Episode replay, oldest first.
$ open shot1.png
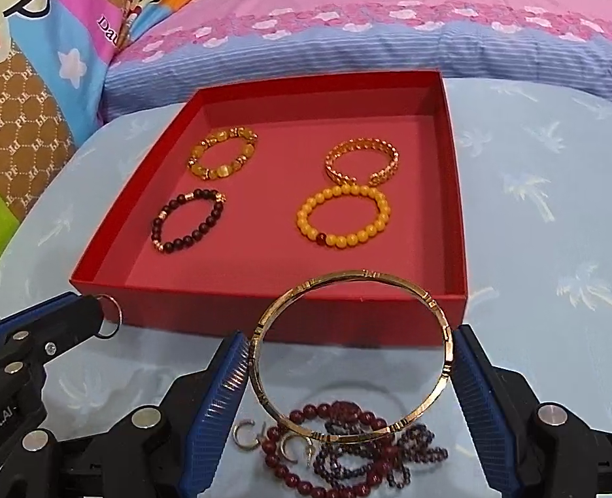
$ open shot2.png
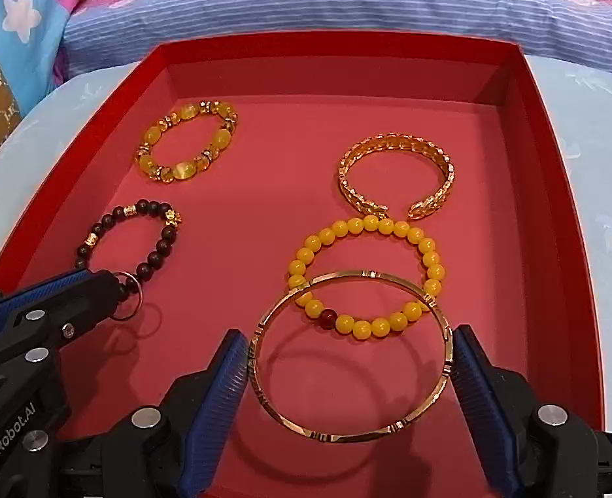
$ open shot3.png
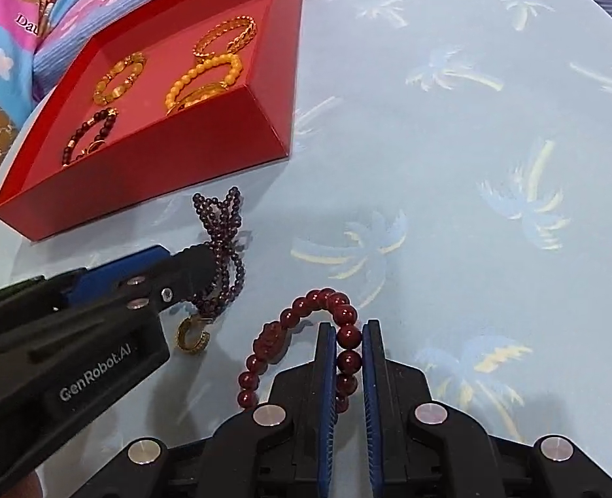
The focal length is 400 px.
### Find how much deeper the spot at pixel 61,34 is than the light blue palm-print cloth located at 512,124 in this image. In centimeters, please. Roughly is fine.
The front-to-back separation from the light blue palm-print cloth located at 512,124 back to the spot at pixel 61,34 is 34 cm.

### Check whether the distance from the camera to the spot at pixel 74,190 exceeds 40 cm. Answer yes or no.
No.

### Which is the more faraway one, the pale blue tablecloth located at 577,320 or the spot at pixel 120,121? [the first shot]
Comparing how far the pale blue tablecloth located at 577,320 and the spot at pixel 120,121 are from the camera, the farther is the spot at pixel 120,121.

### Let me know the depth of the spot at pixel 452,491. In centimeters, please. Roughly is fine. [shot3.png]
Seen from the camera, the spot at pixel 452,491 lies at a depth of 6 cm.

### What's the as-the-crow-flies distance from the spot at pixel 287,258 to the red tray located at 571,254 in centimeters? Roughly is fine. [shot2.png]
The vector from the spot at pixel 287,258 to the red tray located at 571,254 has a length of 12 cm.

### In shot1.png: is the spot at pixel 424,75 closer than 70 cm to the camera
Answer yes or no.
Yes.

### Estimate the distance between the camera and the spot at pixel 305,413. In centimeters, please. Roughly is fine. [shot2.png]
From where the picture was taken, the spot at pixel 305,413 is about 14 cm away.

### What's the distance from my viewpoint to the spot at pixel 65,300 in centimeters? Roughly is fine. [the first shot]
The distance between the lens and the spot at pixel 65,300 is 16 cm.

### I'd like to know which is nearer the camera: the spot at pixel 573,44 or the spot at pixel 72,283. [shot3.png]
Depth-wise, of the spot at pixel 573,44 and the spot at pixel 72,283, the nearer is the spot at pixel 72,283.

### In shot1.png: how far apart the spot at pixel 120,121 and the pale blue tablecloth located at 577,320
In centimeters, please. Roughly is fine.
The spot at pixel 120,121 and the pale blue tablecloth located at 577,320 are 56 cm apart.

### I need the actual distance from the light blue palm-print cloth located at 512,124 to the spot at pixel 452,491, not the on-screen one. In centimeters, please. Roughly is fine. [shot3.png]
The spot at pixel 452,491 lies at a distance from the light blue palm-print cloth located at 512,124 of about 17 cm.

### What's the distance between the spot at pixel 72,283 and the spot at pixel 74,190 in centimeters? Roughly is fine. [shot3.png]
The distance from the spot at pixel 72,283 to the spot at pixel 74,190 is 10 cm.

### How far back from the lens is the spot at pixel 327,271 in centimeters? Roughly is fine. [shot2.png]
The spot at pixel 327,271 sits 18 cm from the camera.

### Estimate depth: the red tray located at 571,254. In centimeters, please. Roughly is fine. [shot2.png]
In camera coordinates, the red tray located at 571,254 has a depth of 12 cm.

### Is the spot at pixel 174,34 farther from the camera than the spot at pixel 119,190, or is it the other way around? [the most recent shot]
Of the two, the spot at pixel 174,34 and the spot at pixel 119,190, the farther is the spot at pixel 174,34.

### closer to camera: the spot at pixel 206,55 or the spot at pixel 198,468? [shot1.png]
Of the spot at pixel 206,55 and the spot at pixel 198,468, the shallower in depth is the spot at pixel 198,468.

